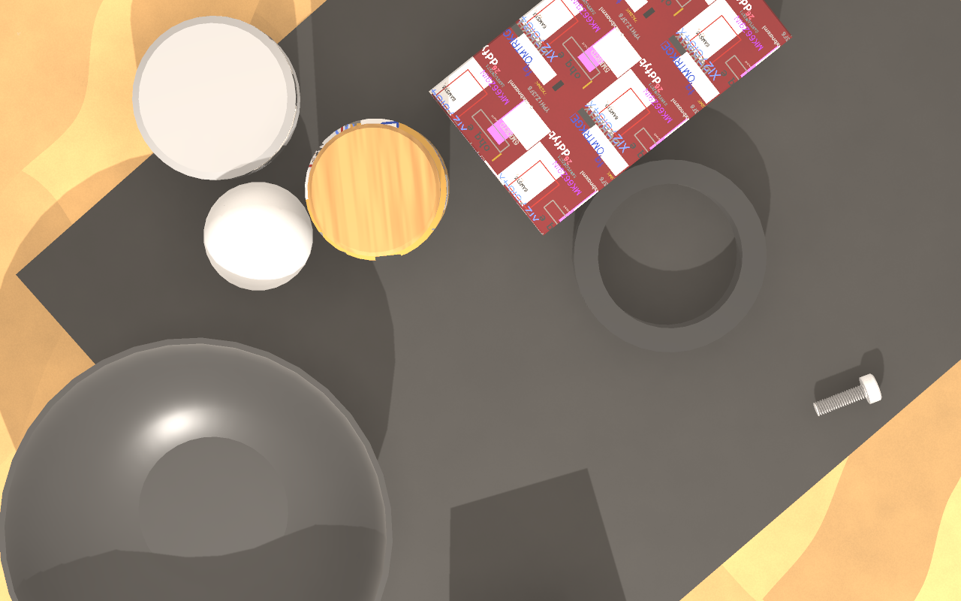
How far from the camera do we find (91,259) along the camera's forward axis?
1102 millimetres

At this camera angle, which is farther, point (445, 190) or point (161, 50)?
point (161, 50)

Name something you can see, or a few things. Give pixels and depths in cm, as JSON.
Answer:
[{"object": "ball", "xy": [257, 236], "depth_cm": 104.4}, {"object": "jar", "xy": [376, 188], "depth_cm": 97.6}]

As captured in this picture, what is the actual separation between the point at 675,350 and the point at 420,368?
138 mm

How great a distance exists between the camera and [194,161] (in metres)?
1.064

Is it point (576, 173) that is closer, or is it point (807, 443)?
point (576, 173)

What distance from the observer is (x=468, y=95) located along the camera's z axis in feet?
3.397

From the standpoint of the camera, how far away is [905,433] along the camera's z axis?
110.9 centimetres

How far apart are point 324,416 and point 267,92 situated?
0.560ft

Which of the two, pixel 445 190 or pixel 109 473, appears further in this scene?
pixel 109 473

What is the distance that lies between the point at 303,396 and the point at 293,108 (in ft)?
0.491

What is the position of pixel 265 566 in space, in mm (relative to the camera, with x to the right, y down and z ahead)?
(-116, 143, 1108)

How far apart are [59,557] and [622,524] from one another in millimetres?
301

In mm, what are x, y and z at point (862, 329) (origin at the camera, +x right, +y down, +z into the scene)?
(206, 16, 1105)

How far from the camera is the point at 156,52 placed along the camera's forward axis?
1.060 meters

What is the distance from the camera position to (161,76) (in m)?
1.061

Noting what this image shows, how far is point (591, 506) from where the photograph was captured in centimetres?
111.1

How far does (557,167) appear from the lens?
103.8 centimetres
